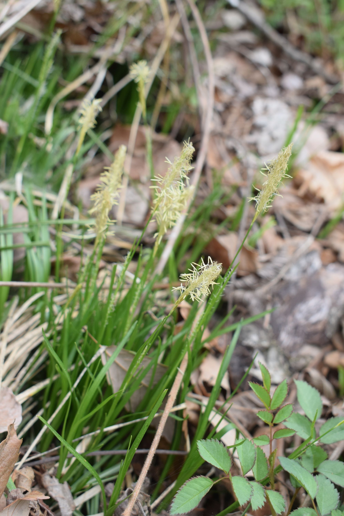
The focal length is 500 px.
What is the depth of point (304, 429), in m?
0.16
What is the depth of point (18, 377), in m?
0.19
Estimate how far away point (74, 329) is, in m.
0.18
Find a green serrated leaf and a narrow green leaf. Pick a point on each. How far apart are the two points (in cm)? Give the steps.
Green serrated leaf: pixel (300, 475), depth ≈ 14.8 cm
Narrow green leaf: pixel (77, 457), depth ≈ 14.3 cm
Offset across the image ≈ 6.5 cm
Depth offset = 14.8 - 14.3 = 0.5 cm
Total distance = √(offset across the image² + depth offset²) = √(6.5² + 0.5²) = 6.5 cm
